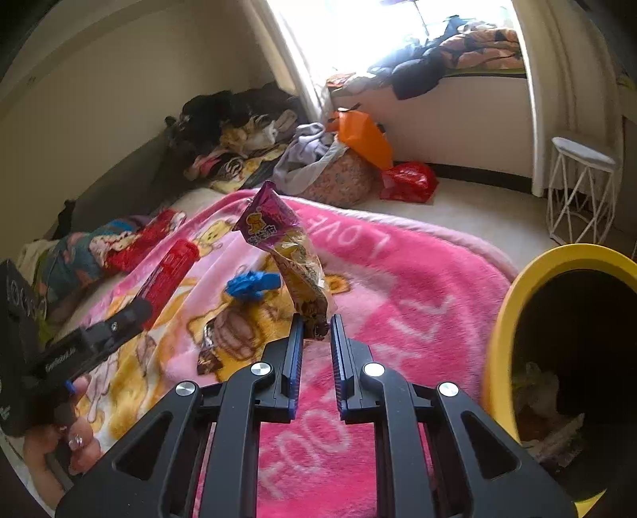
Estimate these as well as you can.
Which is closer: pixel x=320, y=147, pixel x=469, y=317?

Pixel x=469, y=317

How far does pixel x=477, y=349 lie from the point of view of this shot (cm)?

16.8 centimetres

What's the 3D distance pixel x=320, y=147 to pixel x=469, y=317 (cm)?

137.4 centimetres

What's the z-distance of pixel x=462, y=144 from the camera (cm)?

110.0 centimetres

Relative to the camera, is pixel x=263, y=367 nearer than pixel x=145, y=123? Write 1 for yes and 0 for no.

1

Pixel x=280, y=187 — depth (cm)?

148.8 centimetres

